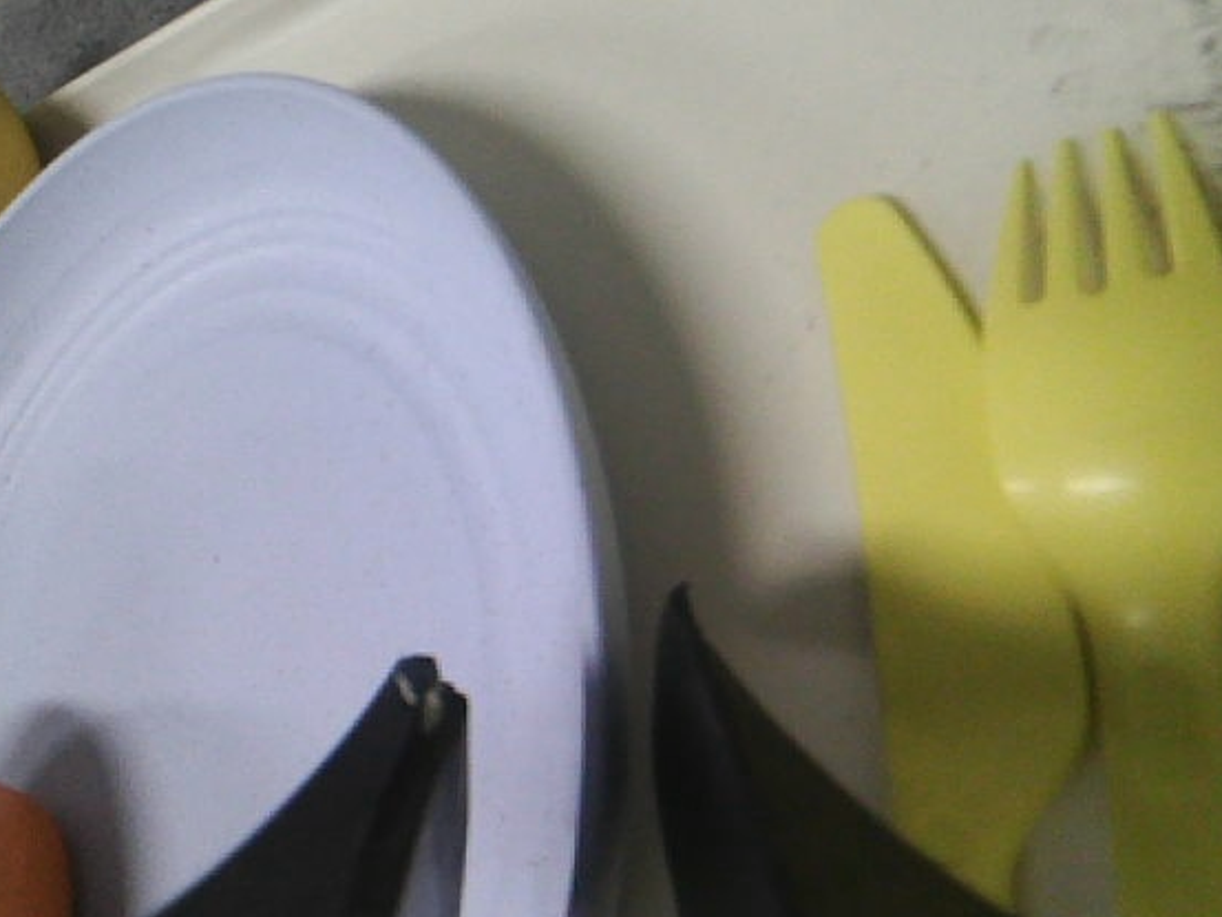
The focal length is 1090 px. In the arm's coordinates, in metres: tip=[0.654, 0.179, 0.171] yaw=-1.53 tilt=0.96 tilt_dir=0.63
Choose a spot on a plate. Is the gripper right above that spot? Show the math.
Plate: pixel (226, 440)
Where the gripper would land: (697, 750)
Gap right in the image ~ -0.095 m
Gap up in the image ~ 0.065 m
Image right, in the arm's axes = (cos(yaw), sin(yaw)) = (cos(-1.53), sin(-1.53)) = (0.041, -0.999)
Image up, in the arm's axes = (-sin(yaw), cos(yaw)) = (0.999, 0.041)
Move = gap right * image right + gap up * image up = -0.095 * (0.041, -0.999) + 0.065 * (0.999, 0.041) = (0.061, 0.098) m
Goal = tip + move = (0.654, 0.179) + (0.061, 0.098) = (0.715, 0.277) m
Length of the move = sqrt(0.061**2 + 0.098**2) = 0.115 m
Lined up (within 0.02 m)? 0.115 >= 0.02, so no
